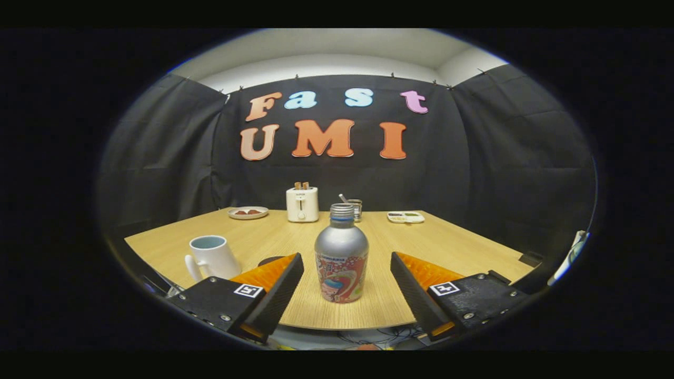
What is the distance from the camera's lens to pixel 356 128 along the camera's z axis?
910 millimetres

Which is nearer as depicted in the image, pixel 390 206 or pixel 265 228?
pixel 265 228

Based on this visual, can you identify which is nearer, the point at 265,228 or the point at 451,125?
the point at 265,228

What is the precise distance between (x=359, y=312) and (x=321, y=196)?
81.7 cm

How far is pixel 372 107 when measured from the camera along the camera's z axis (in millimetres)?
885

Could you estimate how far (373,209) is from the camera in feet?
3.145

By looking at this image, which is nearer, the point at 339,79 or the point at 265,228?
the point at 265,228

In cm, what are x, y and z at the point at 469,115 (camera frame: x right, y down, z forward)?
(84.7, -58.3, 75.3)

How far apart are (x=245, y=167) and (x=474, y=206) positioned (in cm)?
152.3

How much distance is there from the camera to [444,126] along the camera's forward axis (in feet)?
2.802

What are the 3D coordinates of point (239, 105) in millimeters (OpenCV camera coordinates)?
(-774, -759, 935)

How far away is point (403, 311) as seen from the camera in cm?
17.9

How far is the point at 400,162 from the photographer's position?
91.2 centimetres

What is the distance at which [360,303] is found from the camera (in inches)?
8.36

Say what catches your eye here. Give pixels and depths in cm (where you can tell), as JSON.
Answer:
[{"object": "coaster", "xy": [269, 260]}, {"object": "bottle", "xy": [341, 258], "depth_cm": 19.3}, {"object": "flat tray", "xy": [405, 216], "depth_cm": 74.7}, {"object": "small plate", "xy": [248, 212]}, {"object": "white toaster", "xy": [302, 204], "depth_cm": 73.8}, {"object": "metal holder", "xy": [357, 208]}]

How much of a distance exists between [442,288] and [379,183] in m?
0.891

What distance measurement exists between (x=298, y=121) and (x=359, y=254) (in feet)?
3.204

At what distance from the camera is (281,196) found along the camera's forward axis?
3.238 feet
